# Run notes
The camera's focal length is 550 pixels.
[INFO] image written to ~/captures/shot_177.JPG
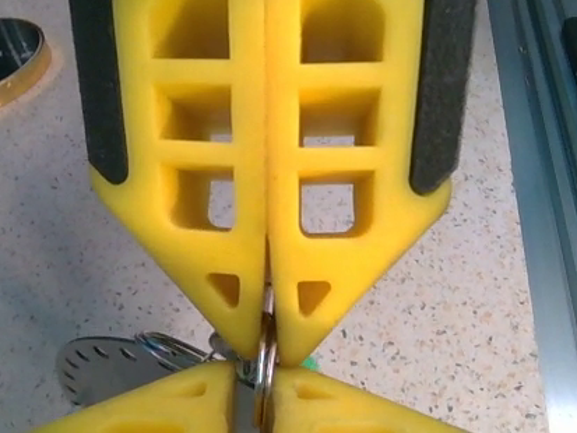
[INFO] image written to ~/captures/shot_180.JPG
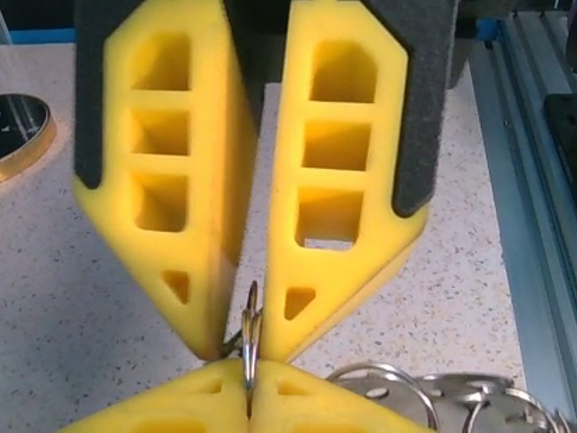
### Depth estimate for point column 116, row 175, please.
0.093 m

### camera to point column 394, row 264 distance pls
0.094 m

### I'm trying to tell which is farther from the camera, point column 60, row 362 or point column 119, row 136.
Point column 60, row 362

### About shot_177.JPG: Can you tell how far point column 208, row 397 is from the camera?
0.077 m

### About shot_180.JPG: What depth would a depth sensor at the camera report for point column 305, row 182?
0.088 m

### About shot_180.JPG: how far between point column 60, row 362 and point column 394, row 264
0.301 m

